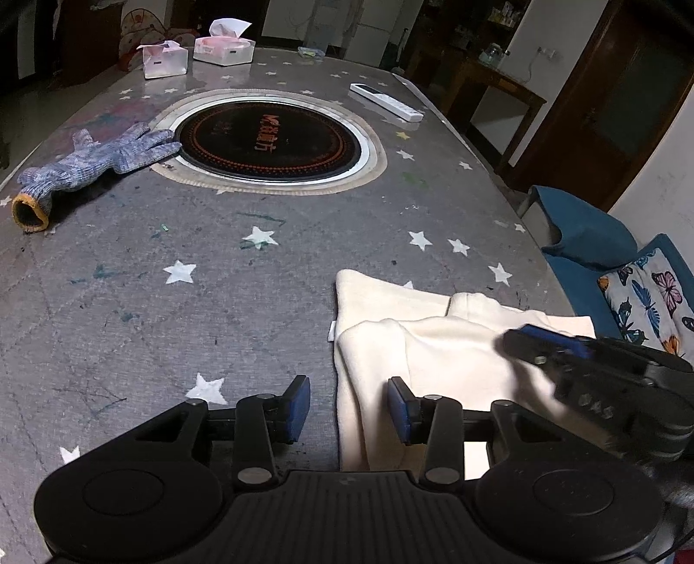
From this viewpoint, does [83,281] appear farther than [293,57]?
No

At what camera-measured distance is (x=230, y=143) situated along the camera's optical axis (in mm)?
319

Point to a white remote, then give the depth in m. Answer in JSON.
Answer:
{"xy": [385, 101], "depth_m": 0.499}

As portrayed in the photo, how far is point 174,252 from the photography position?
209 millimetres

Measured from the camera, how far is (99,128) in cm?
28.3

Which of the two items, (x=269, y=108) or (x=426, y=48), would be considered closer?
(x=269, y=108)

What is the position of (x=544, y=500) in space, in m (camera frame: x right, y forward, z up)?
(0.038, 0.045, -0.038)

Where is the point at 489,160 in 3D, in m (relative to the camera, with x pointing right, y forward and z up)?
(1.195, 2.370, 1.233)

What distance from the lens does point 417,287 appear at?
0.25 metres

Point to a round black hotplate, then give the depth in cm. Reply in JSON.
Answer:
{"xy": [269, 141], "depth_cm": 34.1}

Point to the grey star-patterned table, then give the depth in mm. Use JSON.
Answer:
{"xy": [216, 277], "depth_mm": 207}

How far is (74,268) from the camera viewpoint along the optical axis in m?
0.17

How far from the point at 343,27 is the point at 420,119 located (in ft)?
14.03

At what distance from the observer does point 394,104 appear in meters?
0.50

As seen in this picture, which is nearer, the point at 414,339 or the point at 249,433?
the point at 249,433

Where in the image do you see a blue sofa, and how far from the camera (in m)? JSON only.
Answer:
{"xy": [607, 260], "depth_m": 1.021}

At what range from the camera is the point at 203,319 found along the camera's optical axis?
18.7 cm

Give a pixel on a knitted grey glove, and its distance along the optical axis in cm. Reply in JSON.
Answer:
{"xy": [95, 160], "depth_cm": 20.4}

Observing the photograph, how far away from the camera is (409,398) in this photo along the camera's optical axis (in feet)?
0.38

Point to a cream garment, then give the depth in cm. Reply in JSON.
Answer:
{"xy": [438, 347], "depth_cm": 20.3}

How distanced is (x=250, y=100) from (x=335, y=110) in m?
0.14

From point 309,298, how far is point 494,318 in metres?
0.14

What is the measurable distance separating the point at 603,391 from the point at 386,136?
433 millimetres
